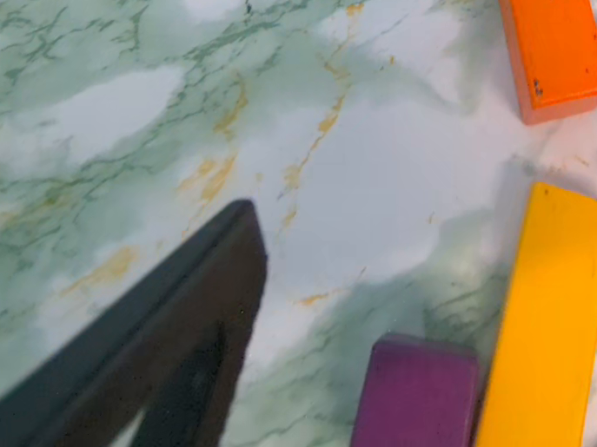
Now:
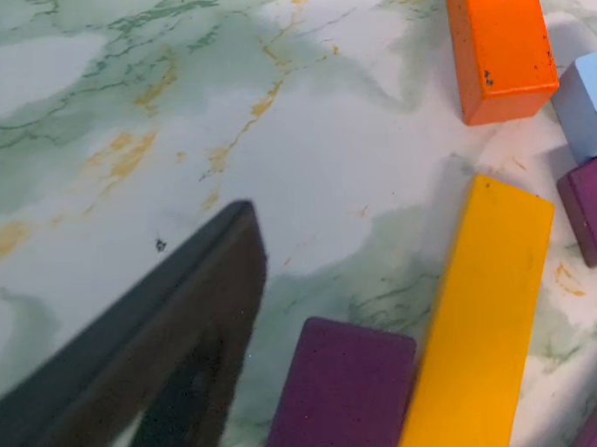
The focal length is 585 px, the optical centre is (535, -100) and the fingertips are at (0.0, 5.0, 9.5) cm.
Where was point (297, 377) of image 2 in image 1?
[370, 388]
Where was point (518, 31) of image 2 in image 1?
[565, 32]
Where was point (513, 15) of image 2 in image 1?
[559, 15]
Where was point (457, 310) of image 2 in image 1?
[523, 314]
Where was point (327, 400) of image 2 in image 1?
[398, 414]
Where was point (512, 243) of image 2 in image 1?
[573, 249]
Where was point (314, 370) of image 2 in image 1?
[383, 383]
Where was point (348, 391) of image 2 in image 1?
[416, 402]
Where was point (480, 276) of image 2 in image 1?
[543, 283]
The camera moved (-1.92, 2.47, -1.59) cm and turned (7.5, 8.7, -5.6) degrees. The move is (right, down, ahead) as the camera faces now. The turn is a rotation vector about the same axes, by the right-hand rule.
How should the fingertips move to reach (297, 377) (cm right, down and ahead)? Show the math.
Match in image 1: (370, 388)
Lens distortion: small
Corrected for the turn = (370, 388) rotated by (-7.5, -8.7, 5.6) degrees = (175, 549)
Parallax in y = 549 - 377 = 172 px
Pixels from centre = 549 - (-100) = 649 px
Depth = (focal length · move down - pixels from centre · move ahead) / parallax = (585 · 2.47 - 649 · (-1.59)) / 172 = (1444.95 - (-1031.91)) / 172 = 2476.86 / 172 = 14.4 cm
Right of the camera ≈ -5.9 cm
Down from the camera ≈ 11.1 cm
Offset = (right, down, depth) - fingertips = (-5.9, 11.1, 14.4) - (0.0, 5.0, 9.5) = (-5.9, 6.1, 4.9) cm
Is that point where the fingertips would close? no
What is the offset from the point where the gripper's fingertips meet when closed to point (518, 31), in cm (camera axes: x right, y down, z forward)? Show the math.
Match in image 1: (565, 32)
Lens distortion: small
Corrected for the turn = (565, 32) rotated by (-7.5, -8.7, 5.6) degrees = (458, 114)
Parallax in y = 114 - 31 = 83 px
Pixels from centre = 114 - (-100) = 214 px
Depth = (focal length · move down - pixels from centre · move ahead) / parallax = (585 · 2.47 - 214 · (-1.59)) / 83 = (1444.95 - (-340.26)) / 83 = 1785.21 / 83 = 21.5 cm
Right of the camera ≈ -0.6 cm
Down from the camera ≈ 4.5 cm
Offset = (right, down, depth) - fingertips = (-0.6, 4.5, 21.5) - (0.0, 5.0, 9.5) = (-0.6, -0.5, 12.0) cm
Is that point where the fingertips would close? no
